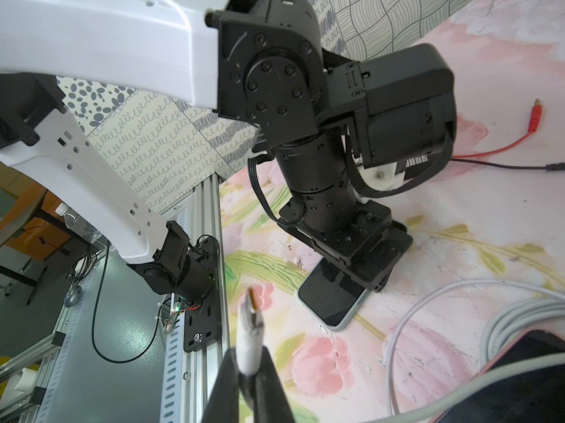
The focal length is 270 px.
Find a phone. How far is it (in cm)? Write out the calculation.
Location: (331, 294)
Endpoints: (306, 279), (355, 313)
Apparent span = √((355 - 306)² + (313 - 279)²) = 60 px
True span ≈ 7.1 cm
Depth = focal length × true span / apparent span = 270 × 7.1 / 60 = 31.9 cm
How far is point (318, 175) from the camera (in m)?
0.216
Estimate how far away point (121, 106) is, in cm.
57.7
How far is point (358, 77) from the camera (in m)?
0.188
